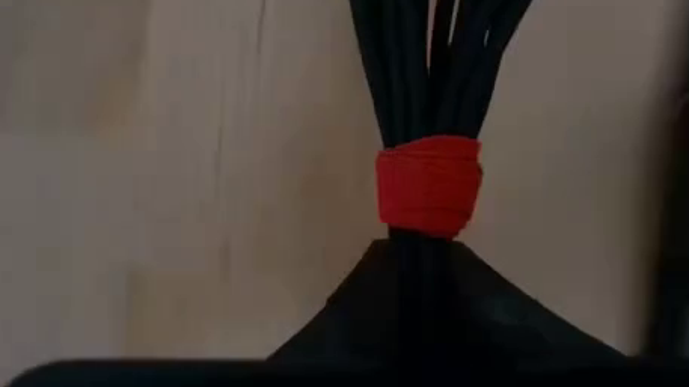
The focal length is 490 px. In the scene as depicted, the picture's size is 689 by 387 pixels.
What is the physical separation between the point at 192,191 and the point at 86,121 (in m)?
0.033

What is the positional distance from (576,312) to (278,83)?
110 millimetres

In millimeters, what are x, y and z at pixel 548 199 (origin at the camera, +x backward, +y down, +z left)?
(-139, 2, -60)

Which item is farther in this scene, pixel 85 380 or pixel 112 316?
pixel 112 316

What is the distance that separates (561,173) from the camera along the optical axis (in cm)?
13.9

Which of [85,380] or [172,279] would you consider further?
[172,279]

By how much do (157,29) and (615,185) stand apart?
13.6 cm

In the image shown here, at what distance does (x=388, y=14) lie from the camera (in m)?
0.095

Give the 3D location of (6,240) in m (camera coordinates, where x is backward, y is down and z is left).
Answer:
(-0.135, 0.012, 0.089)

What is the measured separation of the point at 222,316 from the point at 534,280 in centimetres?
9.1

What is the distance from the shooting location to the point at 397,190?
0.095m

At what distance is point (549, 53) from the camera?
0.445ft

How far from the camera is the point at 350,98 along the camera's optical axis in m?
0.135

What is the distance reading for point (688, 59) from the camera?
13.7 cm

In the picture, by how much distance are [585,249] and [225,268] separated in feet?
0.344

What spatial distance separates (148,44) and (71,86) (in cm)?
2.3

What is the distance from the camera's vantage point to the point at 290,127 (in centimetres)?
13.5

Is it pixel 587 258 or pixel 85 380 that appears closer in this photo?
pixel 85 380

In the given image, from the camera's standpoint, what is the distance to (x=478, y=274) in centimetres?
8.6

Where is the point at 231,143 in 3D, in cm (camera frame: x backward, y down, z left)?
(-13.4, -1.4, 3.0)

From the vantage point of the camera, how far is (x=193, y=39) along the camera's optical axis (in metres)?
0.132
